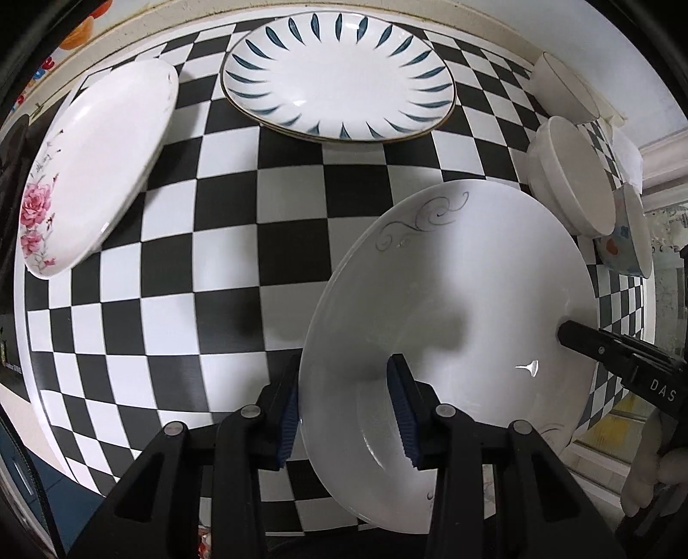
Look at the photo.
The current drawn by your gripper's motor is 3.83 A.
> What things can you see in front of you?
I see three plates, several bowls or cups and black gripper parts over a checkered surface.
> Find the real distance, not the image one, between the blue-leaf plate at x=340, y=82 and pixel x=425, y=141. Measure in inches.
3.9 inches
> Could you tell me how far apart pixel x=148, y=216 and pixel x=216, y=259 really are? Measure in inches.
3.1 inches
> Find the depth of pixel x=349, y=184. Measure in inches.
7.5 inches
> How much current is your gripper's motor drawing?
My gripper's motor is drawing 3.83 A.
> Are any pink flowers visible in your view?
Yes, there are.
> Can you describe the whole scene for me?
I'm looking down at a black-and-white checkered surface with white plates on it, one decorated with pink flowers and another with blue leaf shapes. A large white plate with grey swirls is close to my black gripper, and a few bowls or cups stand along the right side.
